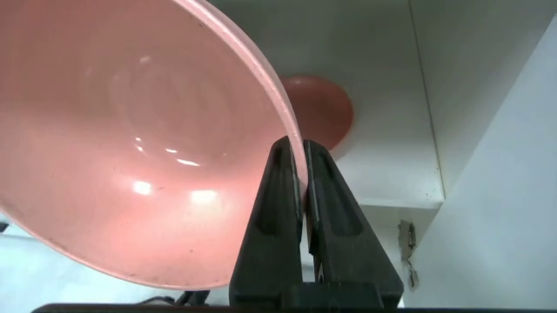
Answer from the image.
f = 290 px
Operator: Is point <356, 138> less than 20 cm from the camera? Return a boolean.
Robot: False
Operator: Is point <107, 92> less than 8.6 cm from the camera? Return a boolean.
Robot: False
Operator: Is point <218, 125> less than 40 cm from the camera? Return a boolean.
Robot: True
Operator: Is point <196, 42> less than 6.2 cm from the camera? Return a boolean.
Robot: False
